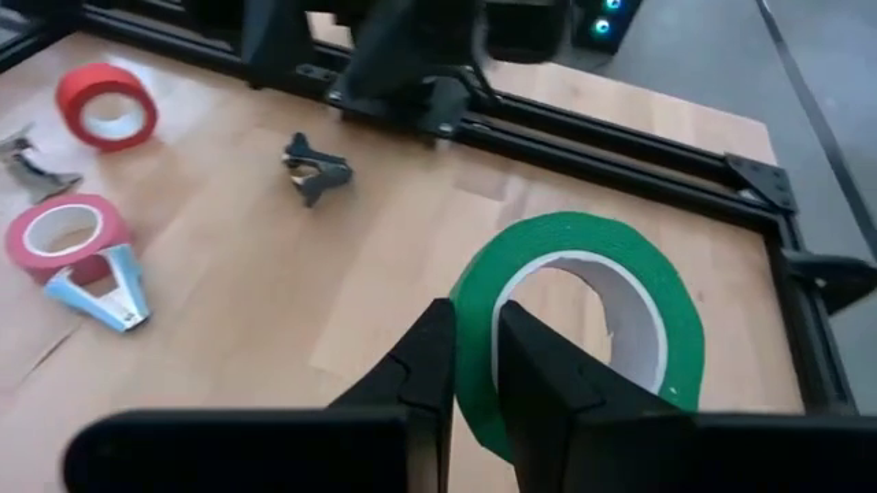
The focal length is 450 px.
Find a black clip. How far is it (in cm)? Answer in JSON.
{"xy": [315, 166], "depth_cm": 37.0}
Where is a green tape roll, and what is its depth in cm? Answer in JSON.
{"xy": [576, 327], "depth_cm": 32.5}
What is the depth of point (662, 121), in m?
0.50
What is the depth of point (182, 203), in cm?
34.3
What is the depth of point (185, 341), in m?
0.28
